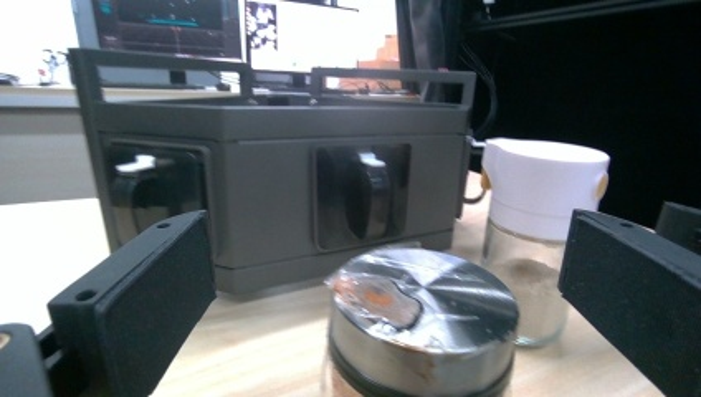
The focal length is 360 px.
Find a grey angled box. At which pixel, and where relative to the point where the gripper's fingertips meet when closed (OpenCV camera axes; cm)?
(273,191), offset (-6.5, -1.3, 14.7)

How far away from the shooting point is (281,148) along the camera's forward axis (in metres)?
0.253

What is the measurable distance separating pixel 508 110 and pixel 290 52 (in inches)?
43.75

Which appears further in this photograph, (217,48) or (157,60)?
(217,48)

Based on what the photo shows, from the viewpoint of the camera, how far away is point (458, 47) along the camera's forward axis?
1.571 metres

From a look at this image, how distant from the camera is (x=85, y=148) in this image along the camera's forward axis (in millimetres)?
1333

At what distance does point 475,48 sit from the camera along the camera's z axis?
61.25 inches

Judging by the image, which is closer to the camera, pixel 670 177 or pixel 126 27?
pixel 670 177

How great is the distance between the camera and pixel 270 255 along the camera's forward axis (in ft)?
0.897

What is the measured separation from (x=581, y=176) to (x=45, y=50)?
1984 mm

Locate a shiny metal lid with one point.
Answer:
(422, 306)

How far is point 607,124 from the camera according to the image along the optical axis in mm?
1191

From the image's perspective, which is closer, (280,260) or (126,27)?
(280,260)

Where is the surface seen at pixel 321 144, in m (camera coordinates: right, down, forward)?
(-0.021, -0.040, 0.264)

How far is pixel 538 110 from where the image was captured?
1.411 meters

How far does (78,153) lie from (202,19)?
2.740 ft

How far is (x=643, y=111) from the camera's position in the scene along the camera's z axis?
1089 millimetres

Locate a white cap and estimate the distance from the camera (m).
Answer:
(541,215), 0.246 m

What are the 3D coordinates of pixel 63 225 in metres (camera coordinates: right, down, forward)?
(-0.335, 0.031, 0.416)

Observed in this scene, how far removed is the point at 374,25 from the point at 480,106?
1.169 m
